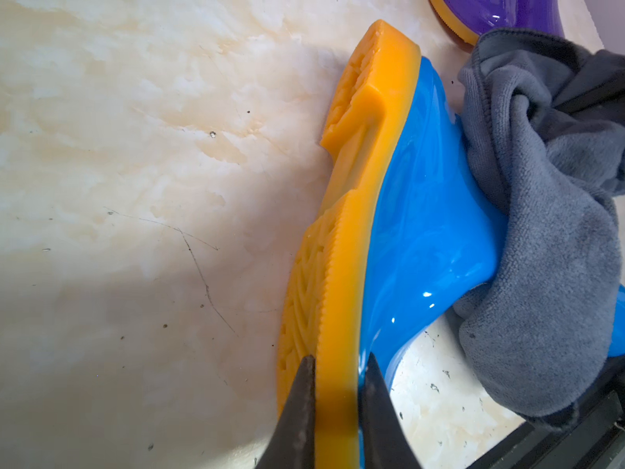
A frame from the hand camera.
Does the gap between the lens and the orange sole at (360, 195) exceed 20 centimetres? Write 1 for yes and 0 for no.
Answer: 0
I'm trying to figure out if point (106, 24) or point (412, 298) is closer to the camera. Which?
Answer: point (412, 298)
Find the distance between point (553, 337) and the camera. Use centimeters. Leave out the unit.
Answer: 13.4
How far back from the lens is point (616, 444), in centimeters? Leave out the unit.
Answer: 21.6
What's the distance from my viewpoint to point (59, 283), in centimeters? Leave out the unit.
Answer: 12.5
